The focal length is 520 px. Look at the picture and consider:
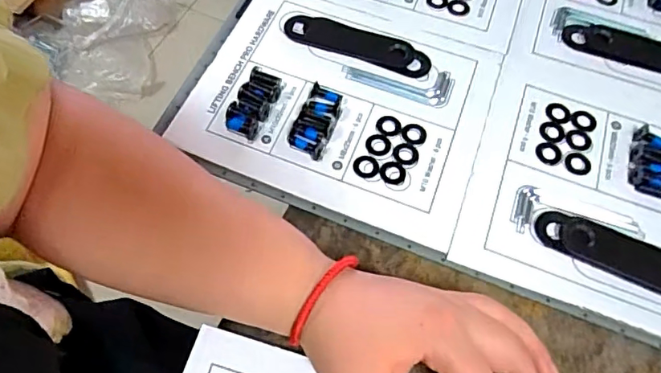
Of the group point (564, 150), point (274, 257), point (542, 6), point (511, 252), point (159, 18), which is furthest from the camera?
point (159, 18)

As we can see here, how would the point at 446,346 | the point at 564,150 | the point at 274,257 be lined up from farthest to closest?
the point at 564,150 → the point at 274,257 → the point at 446,346

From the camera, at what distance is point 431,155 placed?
402 mm

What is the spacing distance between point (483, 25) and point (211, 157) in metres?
0.27

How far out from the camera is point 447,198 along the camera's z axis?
1.262ft

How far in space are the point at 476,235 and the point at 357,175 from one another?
0.308ft

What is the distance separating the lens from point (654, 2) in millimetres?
488

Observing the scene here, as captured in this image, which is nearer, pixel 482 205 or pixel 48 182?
pixel 48 182

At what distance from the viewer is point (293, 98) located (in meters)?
0.42

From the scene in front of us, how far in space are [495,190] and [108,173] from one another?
26.8 centimetres

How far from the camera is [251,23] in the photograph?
452 millimetres

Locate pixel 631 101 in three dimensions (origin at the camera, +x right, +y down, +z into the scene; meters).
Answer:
(0.244, -0.069, 0.439)

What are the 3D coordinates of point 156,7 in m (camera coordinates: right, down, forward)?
(-0.469, -0.480, 1.361)

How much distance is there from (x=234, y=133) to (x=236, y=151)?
0.61 inches

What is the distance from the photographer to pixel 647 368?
0.35 metres

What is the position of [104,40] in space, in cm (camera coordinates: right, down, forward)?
(-59.6, -38.3, 132.6)

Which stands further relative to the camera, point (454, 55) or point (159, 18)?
point (159, 18)

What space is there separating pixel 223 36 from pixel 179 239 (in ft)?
0.73

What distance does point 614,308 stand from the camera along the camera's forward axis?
1.181 ft

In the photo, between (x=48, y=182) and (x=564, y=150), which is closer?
(x=48, y=182)

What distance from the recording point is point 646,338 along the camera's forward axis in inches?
14.01

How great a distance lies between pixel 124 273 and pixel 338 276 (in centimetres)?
13.1

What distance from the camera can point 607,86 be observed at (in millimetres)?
448
